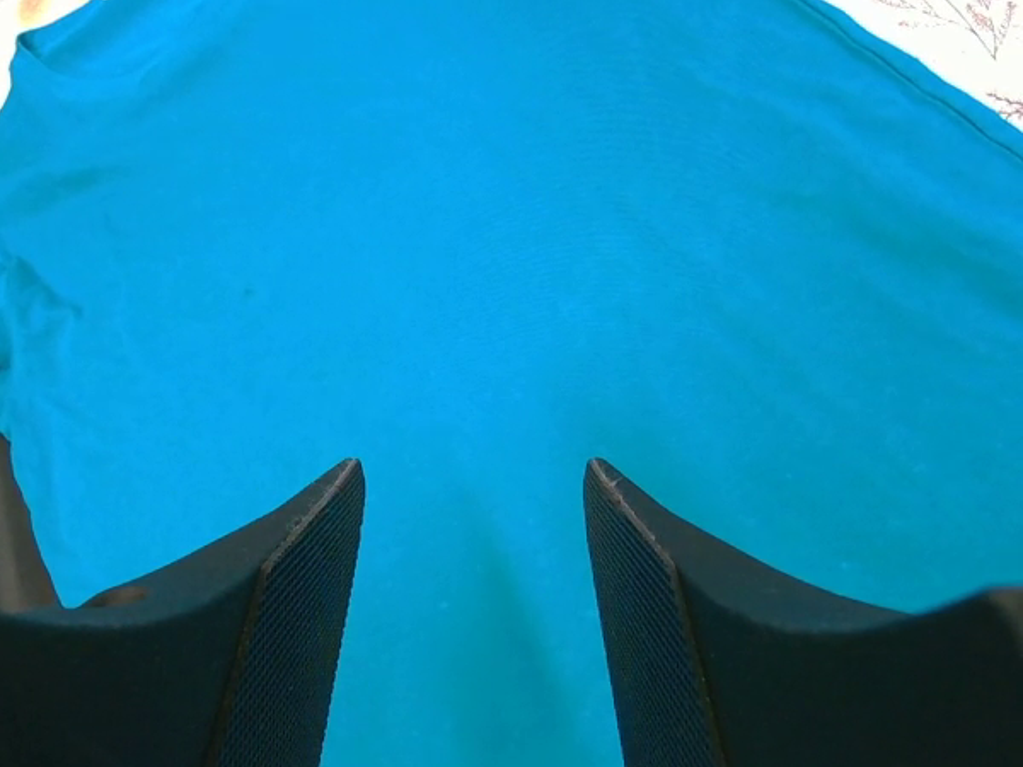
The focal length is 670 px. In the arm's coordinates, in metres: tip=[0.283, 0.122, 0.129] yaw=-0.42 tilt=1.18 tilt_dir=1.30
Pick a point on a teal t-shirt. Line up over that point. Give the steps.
Teal t-shirt: pixel (468, 232)
Spot straight below the gripper: (577, 519)
Offset right in the image: about -0.044 m
Offset up in the image: about 0.127 m
Image right, in the arm's axes = (cos(yaw), sin(yaw)) = (cos(-0.42), sin(-0.42)) = (0.913, -0.408)
Image up, in the arm's axes = (-sin(yaw), cos(yaw)) = (0.408, 0.913)
Move = offset right * image right + offset up * image up = -0.044 * (0.913, -0.408) + 0.127 * (0.408, 0.913) = (0.012, 0.134) m
Target = tip + move = (0.283, 0.122) + (0.012, 0.134) = (0.295, 0.256) m
Length of the move = sqrt(0.012^2 + 0.134^2) = 0.135 m
Lined up already (within 0.02 m)? 0.135 >= 0.02, so no
